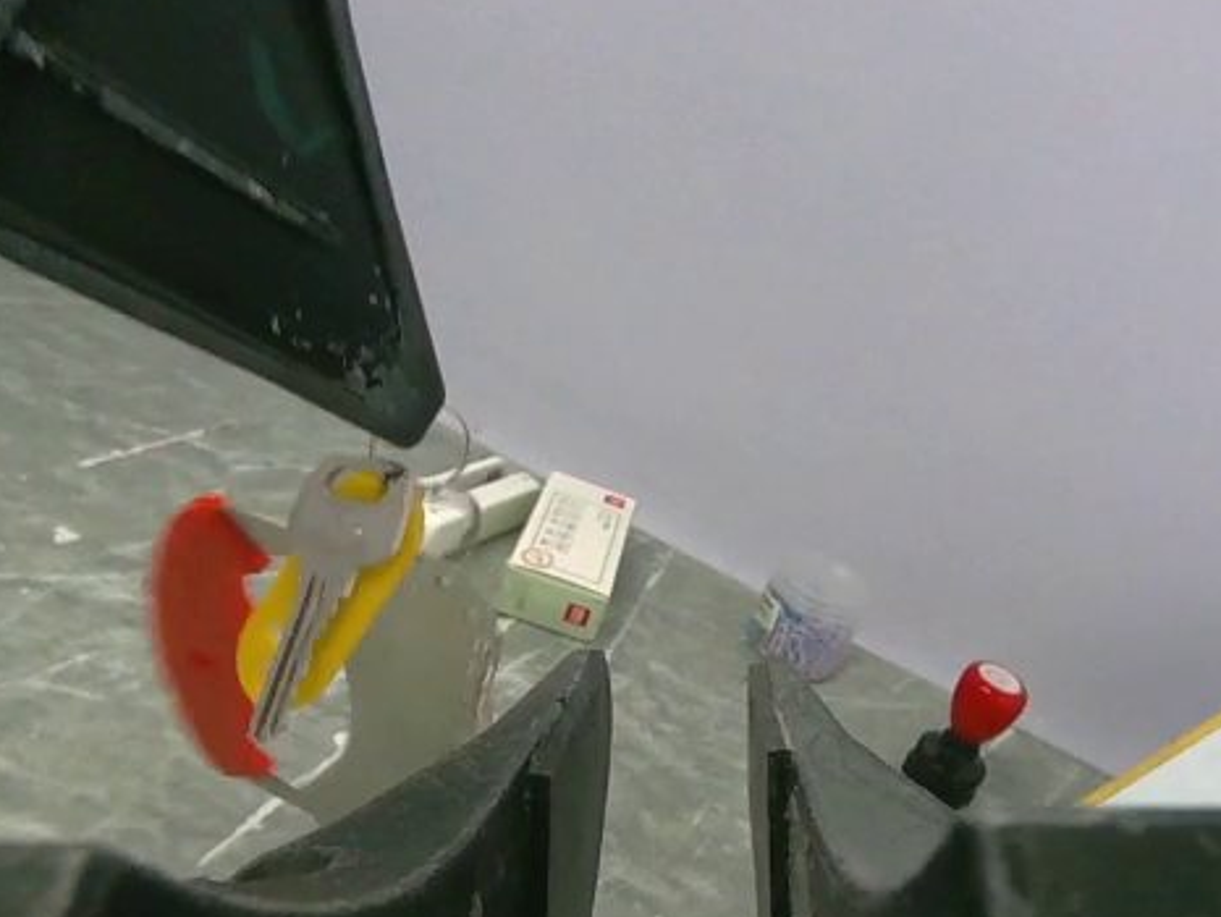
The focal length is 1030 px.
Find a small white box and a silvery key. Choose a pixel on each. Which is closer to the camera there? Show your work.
Small white box: at (567, 556), depth: about 55.4 cm
Silvery key: at (331, 538), depth: about 16.6 cm
Compare the depths: 16.6 < 55.4
Answer: silvery key
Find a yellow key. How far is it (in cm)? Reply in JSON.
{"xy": [352, 630], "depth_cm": 17.0}
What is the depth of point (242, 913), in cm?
4.2
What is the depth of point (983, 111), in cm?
55.8
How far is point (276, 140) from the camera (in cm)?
14.8
